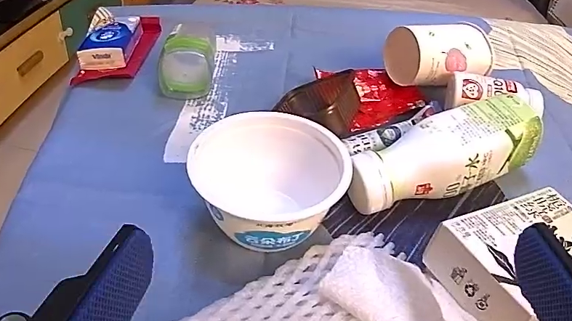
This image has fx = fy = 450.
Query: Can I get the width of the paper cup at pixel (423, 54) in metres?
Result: 0.055 meters.
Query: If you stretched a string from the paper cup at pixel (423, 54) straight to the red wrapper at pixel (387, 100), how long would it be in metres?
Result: 0.053 meters.
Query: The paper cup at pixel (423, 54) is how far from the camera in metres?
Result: 0.383 meters.
